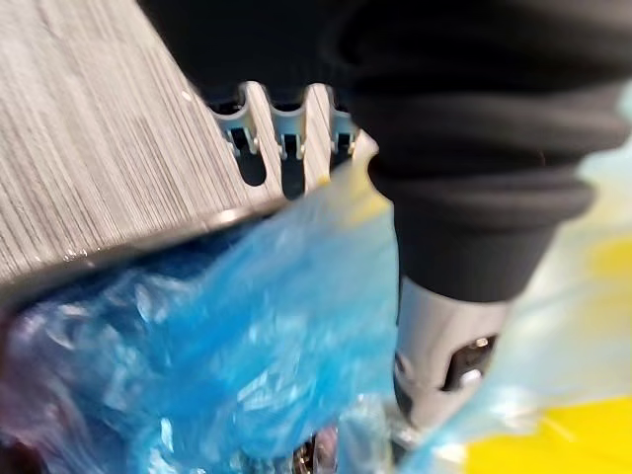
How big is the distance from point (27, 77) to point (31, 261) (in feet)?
0.872

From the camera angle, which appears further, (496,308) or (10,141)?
(10,141)

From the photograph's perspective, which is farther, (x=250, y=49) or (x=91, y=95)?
(x=91, y=95)

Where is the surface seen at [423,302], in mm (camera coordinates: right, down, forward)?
(22, 13, 68)

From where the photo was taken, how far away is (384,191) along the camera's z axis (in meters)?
0.060

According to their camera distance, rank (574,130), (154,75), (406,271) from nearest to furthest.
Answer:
(574,130) < (406,271) < (154,75)

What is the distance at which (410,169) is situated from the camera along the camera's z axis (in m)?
0.055

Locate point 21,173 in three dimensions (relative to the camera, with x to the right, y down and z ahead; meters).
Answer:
(-0.415, -0.099, 0.403)

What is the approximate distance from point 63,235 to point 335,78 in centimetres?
52.6

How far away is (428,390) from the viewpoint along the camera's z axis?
0.078m

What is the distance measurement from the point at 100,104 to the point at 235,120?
52.5cm

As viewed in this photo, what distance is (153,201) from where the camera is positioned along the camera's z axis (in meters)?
0.520

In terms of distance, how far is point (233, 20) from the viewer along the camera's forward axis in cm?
5.6

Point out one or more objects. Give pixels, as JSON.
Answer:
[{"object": "blue bag", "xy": [197, 355]}]

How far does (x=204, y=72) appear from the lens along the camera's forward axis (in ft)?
0.233

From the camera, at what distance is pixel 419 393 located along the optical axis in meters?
0.078

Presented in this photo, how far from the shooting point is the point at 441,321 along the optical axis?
0.066m

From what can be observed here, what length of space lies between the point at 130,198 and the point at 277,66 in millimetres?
534
